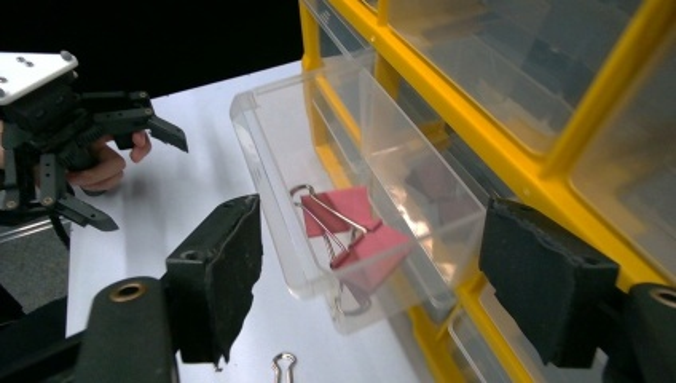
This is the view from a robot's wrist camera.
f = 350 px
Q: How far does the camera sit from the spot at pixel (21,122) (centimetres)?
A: 26.5 cm.
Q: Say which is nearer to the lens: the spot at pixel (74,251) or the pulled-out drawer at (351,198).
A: The pulled-out drawer at (351,198).
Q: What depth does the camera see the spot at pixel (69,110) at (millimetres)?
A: 292 mm.
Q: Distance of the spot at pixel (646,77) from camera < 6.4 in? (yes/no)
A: Yes.
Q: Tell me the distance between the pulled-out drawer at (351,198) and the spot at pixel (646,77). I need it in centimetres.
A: 15.0 cm.
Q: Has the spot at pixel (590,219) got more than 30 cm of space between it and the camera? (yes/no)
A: No.
